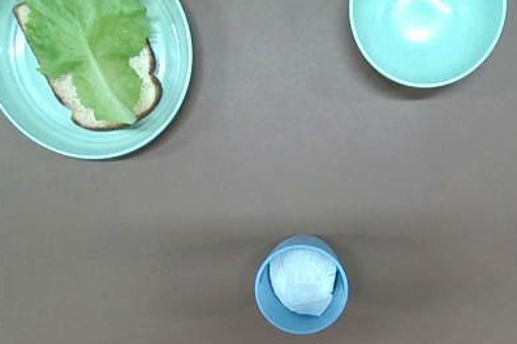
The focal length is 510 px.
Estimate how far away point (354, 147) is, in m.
0.51
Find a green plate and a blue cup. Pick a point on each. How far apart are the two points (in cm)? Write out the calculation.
Green plate: pixel (21, 90), depth ≈ 48.3 cm
Blue cup: pixel (287, 321), depth ≈ 46.2 cm
Difference across the image ≈ 33.7 cm
Depth difference = 48.3 − 46.2 = 2.1 cm
Distance = √(difference across the image² + depth difference²) = √(33.7² + 2.1²) = 33.8 cm
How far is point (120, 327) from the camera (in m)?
0.54
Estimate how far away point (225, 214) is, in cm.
51.9
